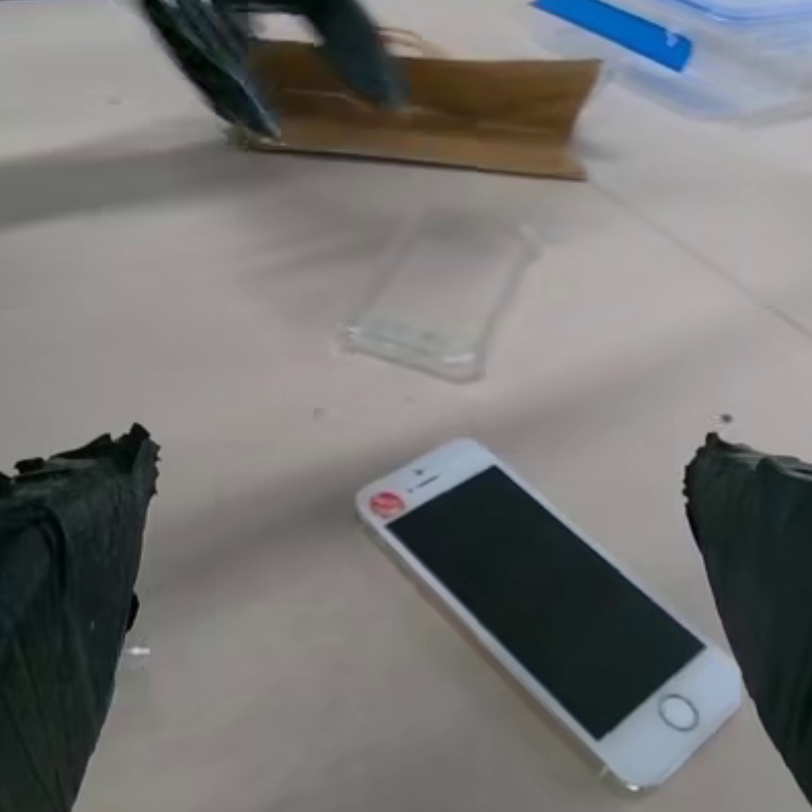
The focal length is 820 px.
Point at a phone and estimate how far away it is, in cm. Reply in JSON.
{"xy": [542, 601], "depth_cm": 23.6}
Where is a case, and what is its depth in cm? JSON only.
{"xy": [443, 290], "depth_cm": 34.8}
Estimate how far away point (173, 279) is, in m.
0.348
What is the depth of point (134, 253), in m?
0.361
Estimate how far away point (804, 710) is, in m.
0.075
